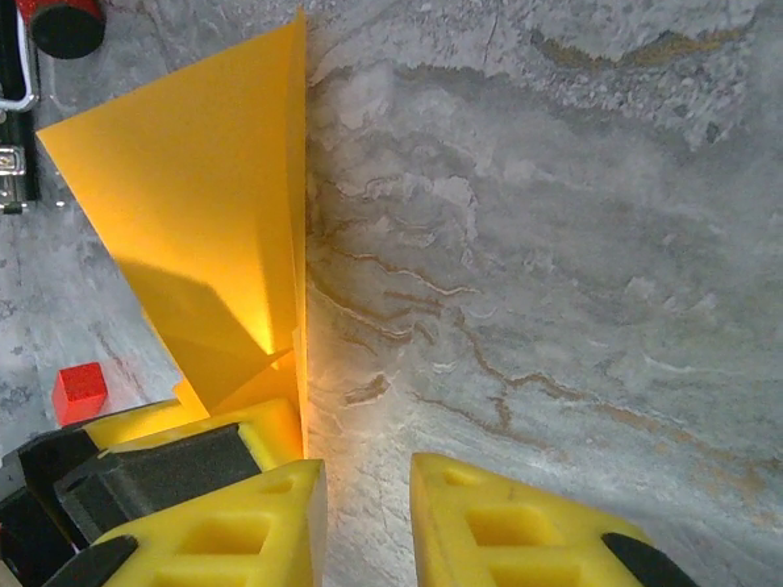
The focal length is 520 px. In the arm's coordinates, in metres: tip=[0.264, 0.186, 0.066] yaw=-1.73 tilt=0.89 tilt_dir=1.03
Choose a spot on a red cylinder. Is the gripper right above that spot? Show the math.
Red cylinder: at (62, 15)
Going straight down, the gripper lands at: (525, 405)
Error right in the image ≈ -0.265 m
Error up in the image ≈ 0.158 m
Image right, in the arm's axes = (cos(yaw), sin(yaw)) = (cos(-1.73), sin(-1.73)) = (-0.159, -0.987)
Image up, in the arm's axes = (-sin(yaw), cos(yaw)) = (0.987, -0.159)
Move = error right * image right + error up * image up = -0.265 * (-0.159, -0.987) + 0.158 * (0.987, -0.159) = (0.198, 0.236) m
Target = tip + move = (0.264, 0.186) + (0.198, 0.236) = (0.462, 0.422) m
Length of the move = sqrt(0.198^2 + 0.236^2) = 0.308 m
Lined up (within 0.02 m)? 0.308 >= 0.02, so no
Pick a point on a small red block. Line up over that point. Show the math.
Small red block: at (79, 394)
Going straight down, the gripper lands at: (525, 405)
Error right in the image ≈ -0.374 m
Error up in the image ≈ -0.090 m, ignoring height (the point only appears above the landing spot because of the viewpoint)
Image right, in the arm's axes = (cos(yaw), sin(yaw)) = (cos(-1.73), sin(-1.73)) = (-0.159, -0.987)
Image up, in the arm's axes = (-sin(yaw), cos(yaw)) = (0.987, -0.159)
Move = error right * image right + error up * image up = -0.374 * (-0.159, -0.987) + (-0.090) * (0.987, -0.159) = (-0.029, 0.383) m
Target = tip + move = (0.264, 0.186) + (-0.029, 0.383) = (0.235, 0.569) m
Length of the move = sqrt((-0.029)^2 + 0.383^2) = 0.384 m
Already lined up (within 0.02 m)? 0.384 >= 0.02, so no
